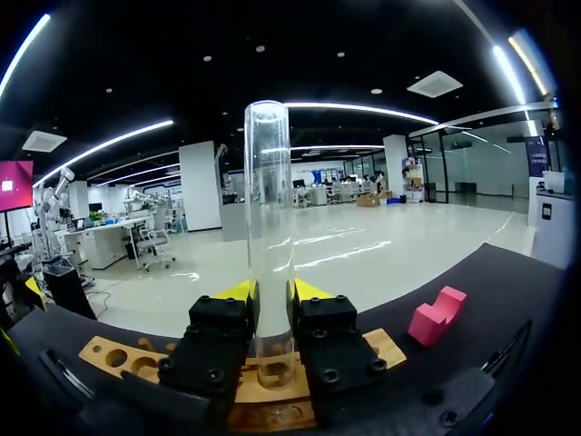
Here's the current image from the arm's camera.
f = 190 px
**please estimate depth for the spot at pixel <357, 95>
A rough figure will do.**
3.0 m

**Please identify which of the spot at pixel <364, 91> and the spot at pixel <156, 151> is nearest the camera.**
The spot at pixel <364, 91>

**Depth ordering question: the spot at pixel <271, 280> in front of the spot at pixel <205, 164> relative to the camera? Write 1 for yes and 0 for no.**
1

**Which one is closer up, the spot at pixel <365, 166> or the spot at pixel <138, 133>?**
The spot at pixel <138, 133>

